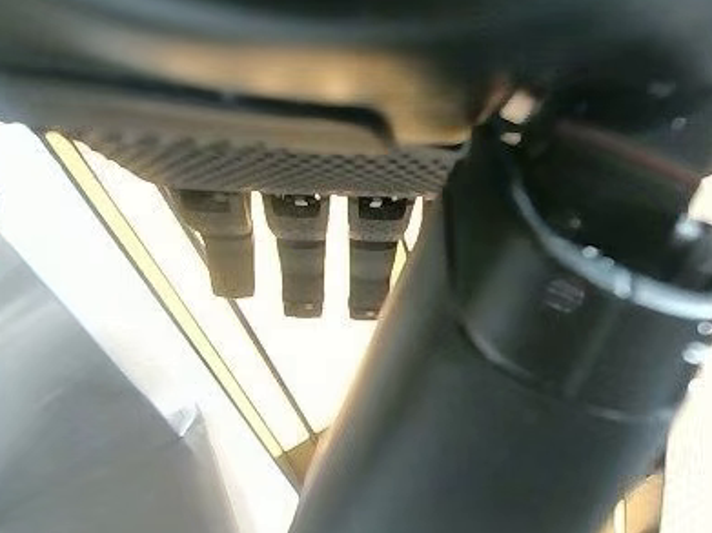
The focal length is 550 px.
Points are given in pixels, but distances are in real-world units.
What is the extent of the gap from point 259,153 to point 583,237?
40 millimetres

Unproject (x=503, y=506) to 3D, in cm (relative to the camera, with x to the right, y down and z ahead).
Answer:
(1.6, 2.7, 5.8)

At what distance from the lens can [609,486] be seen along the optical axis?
0.057 metres

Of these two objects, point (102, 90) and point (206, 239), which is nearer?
point (102, 90)

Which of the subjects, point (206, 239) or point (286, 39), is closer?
point (286, 39)

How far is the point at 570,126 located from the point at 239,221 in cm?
9.4

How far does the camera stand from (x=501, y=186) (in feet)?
0.173

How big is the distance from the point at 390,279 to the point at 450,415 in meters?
0.095

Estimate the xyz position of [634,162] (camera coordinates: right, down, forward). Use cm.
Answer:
(2.7, -1.0, 5.4)

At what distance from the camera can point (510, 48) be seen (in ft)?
0.160

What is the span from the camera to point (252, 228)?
145 millimetres

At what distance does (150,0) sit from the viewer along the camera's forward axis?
1.82 inches

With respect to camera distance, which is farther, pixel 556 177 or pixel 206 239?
pixel 206 239

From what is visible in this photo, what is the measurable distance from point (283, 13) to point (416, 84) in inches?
0.50

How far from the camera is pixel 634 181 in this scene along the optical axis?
5.4 cm

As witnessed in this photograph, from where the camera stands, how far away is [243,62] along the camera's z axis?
0.051 metres

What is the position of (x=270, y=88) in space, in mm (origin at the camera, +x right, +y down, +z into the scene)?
(-8, -16, 54)

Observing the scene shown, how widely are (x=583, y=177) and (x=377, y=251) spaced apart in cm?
8.9

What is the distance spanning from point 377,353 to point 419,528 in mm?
21

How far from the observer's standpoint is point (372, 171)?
75 mm

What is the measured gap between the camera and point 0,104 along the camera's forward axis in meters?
0.057
